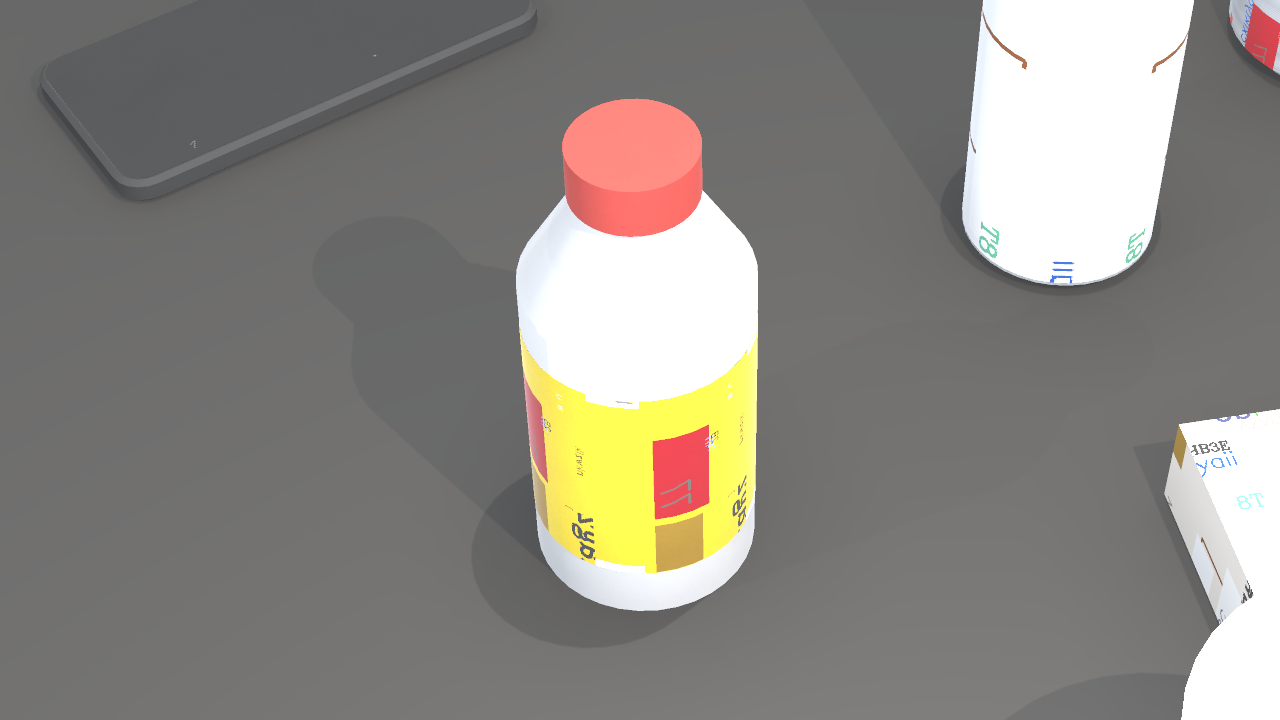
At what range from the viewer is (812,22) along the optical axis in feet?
2.435

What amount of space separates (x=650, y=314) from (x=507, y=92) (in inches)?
8.63

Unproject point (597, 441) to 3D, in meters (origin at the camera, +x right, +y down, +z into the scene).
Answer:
(-0.010, 0.019, 0.545)

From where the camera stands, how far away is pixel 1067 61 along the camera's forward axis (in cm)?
59.9

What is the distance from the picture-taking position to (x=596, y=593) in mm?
588

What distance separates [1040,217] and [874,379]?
0.062 m

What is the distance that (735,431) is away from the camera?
0.556 m

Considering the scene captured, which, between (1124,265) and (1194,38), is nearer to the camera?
(1124,265)

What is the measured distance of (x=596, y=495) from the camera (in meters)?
0.559

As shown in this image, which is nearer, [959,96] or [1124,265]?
[1124,265]

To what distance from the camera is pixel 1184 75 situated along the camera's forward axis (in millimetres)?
721

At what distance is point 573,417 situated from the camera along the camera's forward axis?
54.3cm

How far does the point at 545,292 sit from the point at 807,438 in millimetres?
121

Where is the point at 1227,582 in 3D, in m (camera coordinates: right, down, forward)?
(0.140, 0.053, 0.570)

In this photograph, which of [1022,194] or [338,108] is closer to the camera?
[1022,194]

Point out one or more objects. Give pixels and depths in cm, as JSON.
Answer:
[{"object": "bottle", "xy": [640, 366], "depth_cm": 52.4}]

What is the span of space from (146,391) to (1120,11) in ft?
0.895

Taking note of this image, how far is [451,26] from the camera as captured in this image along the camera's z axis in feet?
2.403
